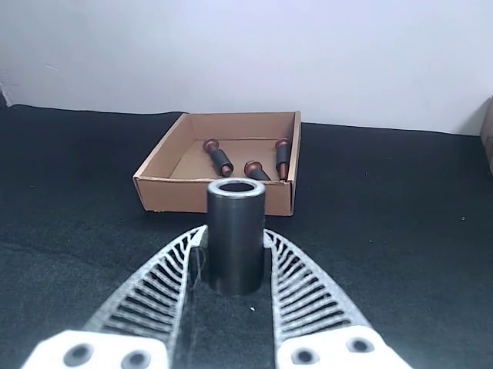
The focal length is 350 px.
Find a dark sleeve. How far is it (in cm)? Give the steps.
Position in the image: (236, 231)
Endpoints: (231, 296), (237, 178)
Span in pixels = √((237 − 231)² + (296 − 178)²) = 118 px
Actual span ≈ 4.1 cm
Depth = focal length × actual span ÷ span in pixels = 350 × 4.1 ÷ 118 = 12.2 cm
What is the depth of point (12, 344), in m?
0.265
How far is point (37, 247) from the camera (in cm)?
34.5
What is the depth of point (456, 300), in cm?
24.9
